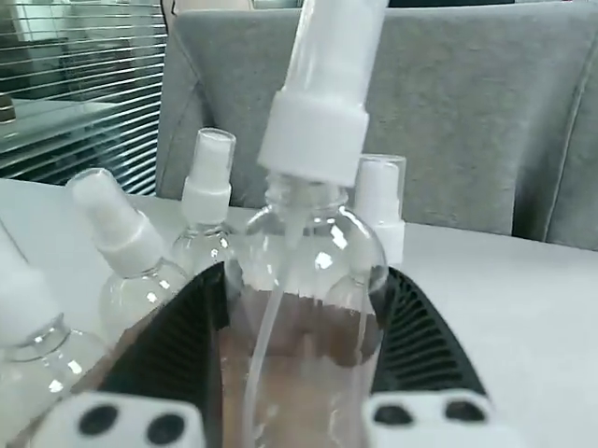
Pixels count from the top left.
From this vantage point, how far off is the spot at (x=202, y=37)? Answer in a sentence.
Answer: That's 41.5cm.
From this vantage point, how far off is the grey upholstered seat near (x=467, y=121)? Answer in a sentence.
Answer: That's 35.3cm.
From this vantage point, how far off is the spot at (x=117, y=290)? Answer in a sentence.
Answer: That's 17.4cm.
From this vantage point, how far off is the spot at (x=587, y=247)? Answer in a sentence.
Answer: That's 37.8cm.
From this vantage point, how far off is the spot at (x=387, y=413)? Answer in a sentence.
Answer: That's 7.5cm.
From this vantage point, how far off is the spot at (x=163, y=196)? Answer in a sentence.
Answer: That's 53.5cm.
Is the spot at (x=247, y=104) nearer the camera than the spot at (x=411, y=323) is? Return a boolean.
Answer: false
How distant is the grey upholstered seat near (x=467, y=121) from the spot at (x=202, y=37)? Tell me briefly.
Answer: roughly 26.0cm
